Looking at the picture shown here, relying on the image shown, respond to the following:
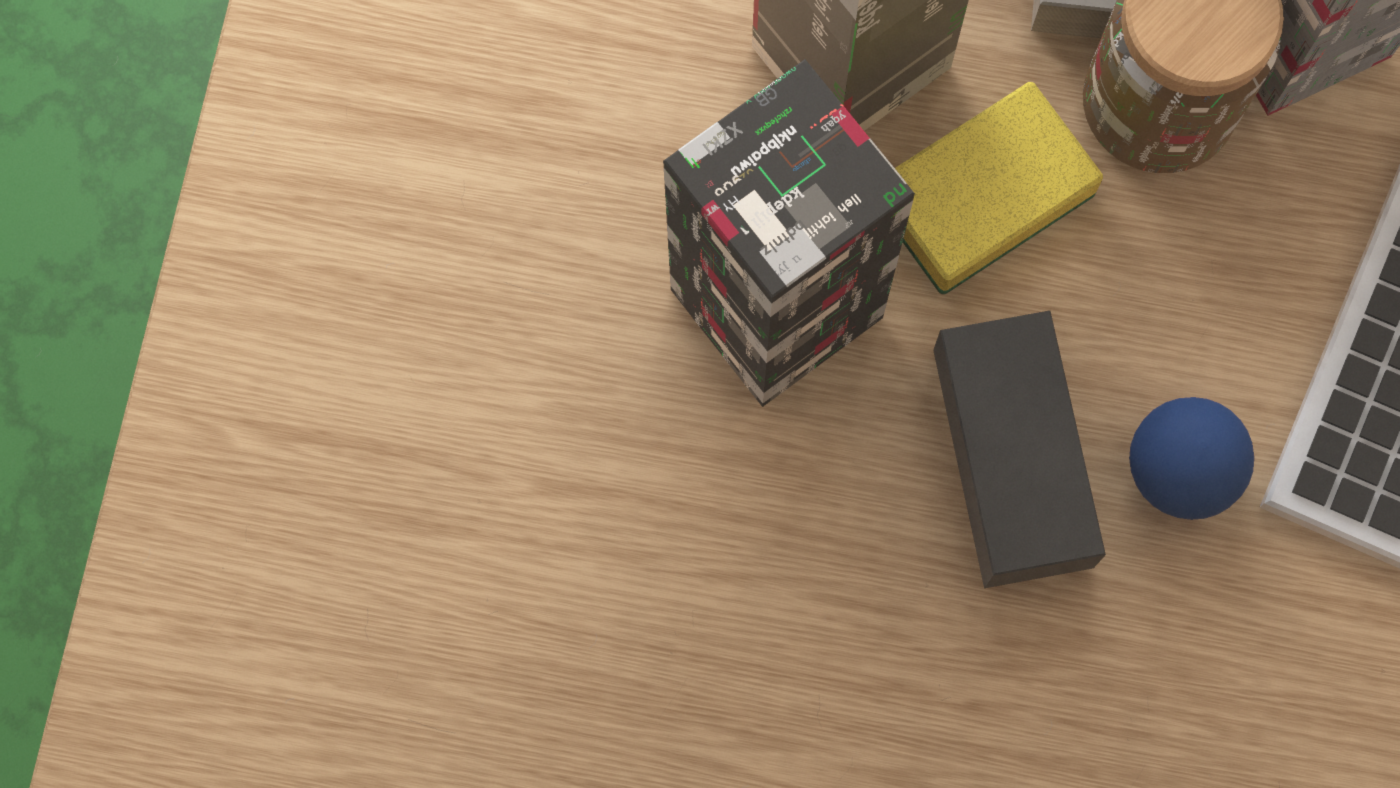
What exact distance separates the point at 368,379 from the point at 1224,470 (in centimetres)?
40.3

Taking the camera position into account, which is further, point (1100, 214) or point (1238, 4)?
point (1100, 214)

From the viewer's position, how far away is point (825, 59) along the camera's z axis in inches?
43.48

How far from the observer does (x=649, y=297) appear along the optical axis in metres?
1.172

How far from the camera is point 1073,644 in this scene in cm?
113.1

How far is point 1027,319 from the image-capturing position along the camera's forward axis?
1.129 metres

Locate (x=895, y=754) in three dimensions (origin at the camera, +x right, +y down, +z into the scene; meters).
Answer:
(0.090, 0.166, 1.120)

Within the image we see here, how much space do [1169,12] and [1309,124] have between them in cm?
14.7

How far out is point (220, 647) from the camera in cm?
113.3

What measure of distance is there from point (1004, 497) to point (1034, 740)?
11.4cm

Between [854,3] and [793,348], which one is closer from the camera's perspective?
[854,3]

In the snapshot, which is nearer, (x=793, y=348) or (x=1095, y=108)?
(x=793, y=348)

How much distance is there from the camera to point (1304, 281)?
117.3 centimetres

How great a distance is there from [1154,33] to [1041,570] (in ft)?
0.813

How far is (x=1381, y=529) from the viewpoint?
3.695 feet

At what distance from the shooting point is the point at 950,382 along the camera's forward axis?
1126mm

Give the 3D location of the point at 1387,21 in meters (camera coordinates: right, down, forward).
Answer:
(0.319, -0.173, 1.126)
